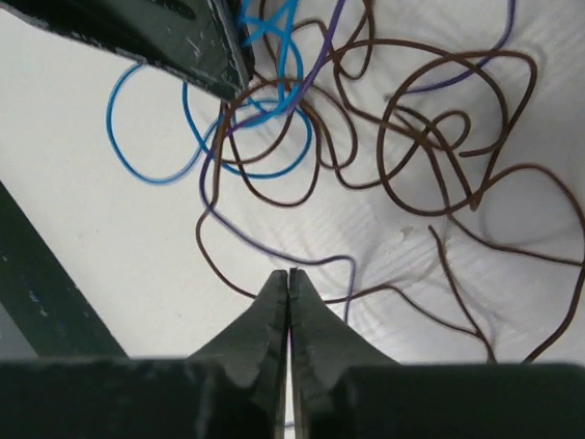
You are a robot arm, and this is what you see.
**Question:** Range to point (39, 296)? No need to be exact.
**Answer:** 14 inches

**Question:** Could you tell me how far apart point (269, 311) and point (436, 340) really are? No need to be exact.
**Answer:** 4 inches

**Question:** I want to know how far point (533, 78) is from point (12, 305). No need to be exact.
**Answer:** 17 inches

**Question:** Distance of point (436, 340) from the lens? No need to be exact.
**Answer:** 7 inches

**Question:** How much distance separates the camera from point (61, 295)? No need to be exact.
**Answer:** 14 inches

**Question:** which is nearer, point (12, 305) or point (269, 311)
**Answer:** point (269, 311)

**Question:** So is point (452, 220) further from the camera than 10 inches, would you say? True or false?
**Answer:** false

